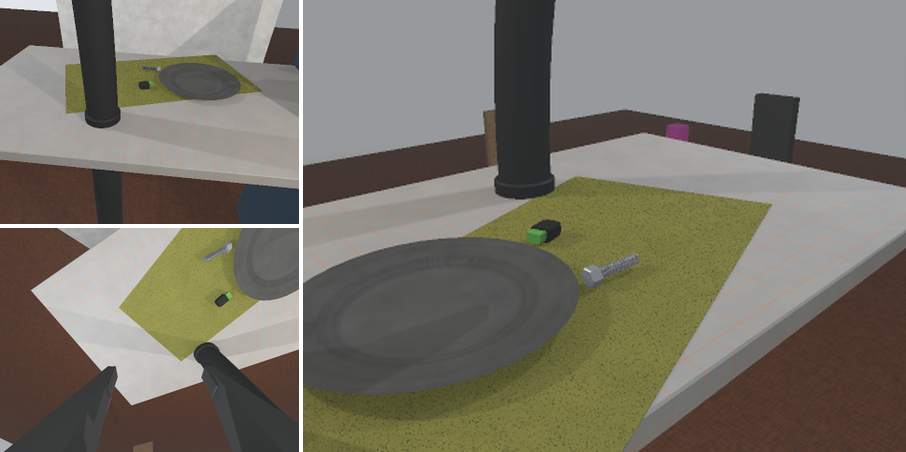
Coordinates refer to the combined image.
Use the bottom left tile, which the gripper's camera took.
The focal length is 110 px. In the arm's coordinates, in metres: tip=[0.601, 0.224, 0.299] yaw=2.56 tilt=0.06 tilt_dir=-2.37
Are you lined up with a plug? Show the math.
Plug: at (223, 299)
Spot straight below the gripper: (152, 313)
Error right in the picture ≈ 0.208 m
Error up in the picture ≈ 0.047 m
Picture right, in the arm's axes = (cos(yaw), sin(yaw)) = (cos(2.56), sin(2.56)) = (-0.836, 0.549)
Picture up, in the arm's axes = (-sin(yaw), cos(yaw)) = (-0.549, -0.836)
Move = error right × picture right + error up × picture up = 0.208 × (-0.836, 0.549) + 0.047 × (-0.549, -0.836) = (-0.200, 0.075) m
Target = tip + move = (0.601, 0.224) + (-0.200, 0.075) = (0.401, 0.299) m
Distance to move = √((-0.200)² + 0.075²) = 0.214 m
Lined up (within 0.02 m)? 0.214 ≥ 0.02, so no
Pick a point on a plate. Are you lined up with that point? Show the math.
Plate: at (267, 262)
Spot straight below the gripper: (152, 313)
Error right in the picture ≈ 0.312 m
Error up in the picture ≈ 0.139 m
Picture right, in the arm's axes = (cos(yaw), sin(yaw)) = (cos(2.56), sin(2.56)) = (-0.836, 0.549)
Picture up, in the arm's axes = (-sin(yaw), cos(yaw)) = (-0.549, -0.836)
Move = error right × picture right + error up × picture up = 0.312 × (-0.836, 0.549) + 0.139 × (-0.549, -0.836) = (-0.337, 0.055) m
Target = tip + move = (0.601, 0.224) + (-0.337, 0.055) = (0.264, 0.279) m
Distance to move = √((-0.337)² + 0.055²) = 0.341 m
Lined up (within 0.02 m)? 0.341 ≥ 0.02, so no
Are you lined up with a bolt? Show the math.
Bolt: at (218, 252)
Spot straight below the gripper: (152, 313)
Error right in the picture ≈ 0.168 m
Error up in the picture ≈ 0.160 m
Picture right, in the arm's axes = (cos(yaw), sin(yaw)) = (cos(2.56), sin(2.56)) = (-0.836, 0.549)
Picture up, in the arm's axes = (-sin(yaw), cos(yaw)) = (-0.549, -0.836)
Move = error right × picture right + error up × picture up = 0.168 × (-0.836, 0.549) + 0.160 × (-0.549, -0.836) = (-0.228, -0.042) m
Target = tip + move = (0.601, 0.224) + (-0.228, -0.042) = (0.373, 0.182) m
Distance to move = √((-0.228)² + (-0.042)²) = 0.232 m
Lined up (within 0.02 m)? 0.232 ≥ 0.02, so no
